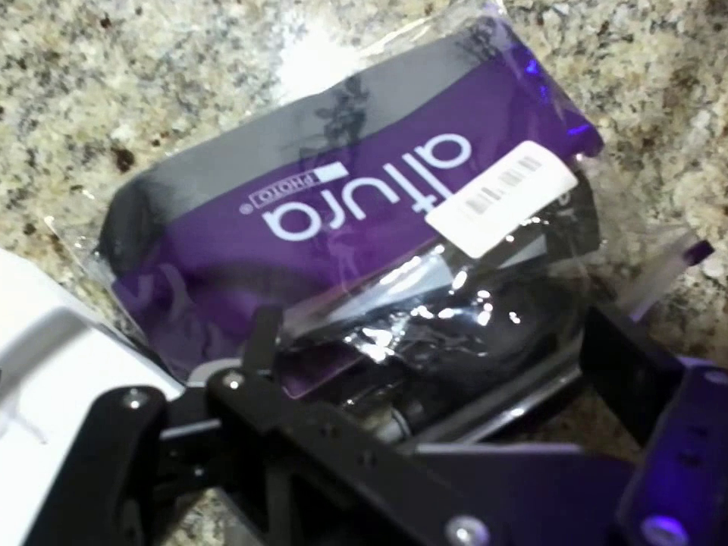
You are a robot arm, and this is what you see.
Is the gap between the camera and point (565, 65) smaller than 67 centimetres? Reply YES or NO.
YES
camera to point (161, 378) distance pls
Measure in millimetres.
approx. 183 millimetres
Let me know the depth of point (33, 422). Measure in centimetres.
approx. 17.2 centimetres
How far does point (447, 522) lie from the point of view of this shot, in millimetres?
approx. 71 millimetres
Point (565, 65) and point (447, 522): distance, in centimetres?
approx. 26.4 centimetres
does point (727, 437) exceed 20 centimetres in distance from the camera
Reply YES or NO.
NO
